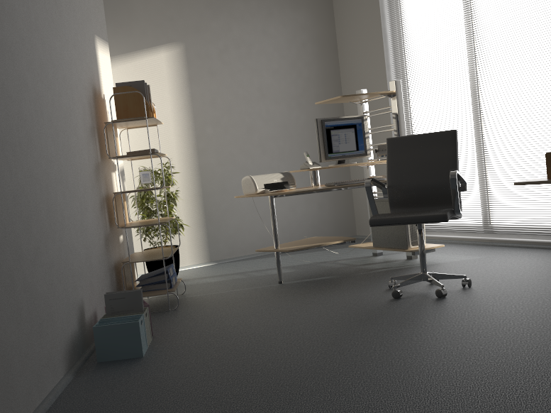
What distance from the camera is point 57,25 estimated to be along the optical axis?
3669 mm

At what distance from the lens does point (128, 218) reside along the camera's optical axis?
17.4 ft

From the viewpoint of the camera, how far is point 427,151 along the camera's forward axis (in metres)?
4.38

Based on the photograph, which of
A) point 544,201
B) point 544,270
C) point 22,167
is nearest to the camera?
point 22,167

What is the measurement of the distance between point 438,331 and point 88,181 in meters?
2.31

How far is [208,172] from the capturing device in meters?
6.62

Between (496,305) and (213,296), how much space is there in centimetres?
208

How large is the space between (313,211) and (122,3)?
3.05m

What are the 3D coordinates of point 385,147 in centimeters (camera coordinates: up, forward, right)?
(52, 555, 96)

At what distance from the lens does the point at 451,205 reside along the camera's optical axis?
14.1 feet

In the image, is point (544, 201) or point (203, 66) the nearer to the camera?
point (544, 201)

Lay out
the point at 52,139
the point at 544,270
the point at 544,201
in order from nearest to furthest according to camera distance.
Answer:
the point at 52,139, the point at 544,270, the point at 544,201

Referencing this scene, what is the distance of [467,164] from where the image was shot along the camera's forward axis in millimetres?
6254

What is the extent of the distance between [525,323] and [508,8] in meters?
3.35

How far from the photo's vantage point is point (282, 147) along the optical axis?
7090mm

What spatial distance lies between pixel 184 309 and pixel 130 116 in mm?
1444

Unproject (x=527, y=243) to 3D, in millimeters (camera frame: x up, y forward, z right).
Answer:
(-324, 5552, 2180)

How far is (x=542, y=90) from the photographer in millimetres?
5460

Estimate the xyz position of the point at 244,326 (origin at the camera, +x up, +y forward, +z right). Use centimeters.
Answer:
(-72, 375, -19)

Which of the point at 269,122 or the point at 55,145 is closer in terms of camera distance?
the point at 55,145

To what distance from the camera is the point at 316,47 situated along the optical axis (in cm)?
733

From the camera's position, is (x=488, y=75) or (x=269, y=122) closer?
(x=488, y=75)

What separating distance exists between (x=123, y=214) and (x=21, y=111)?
64.7 inches
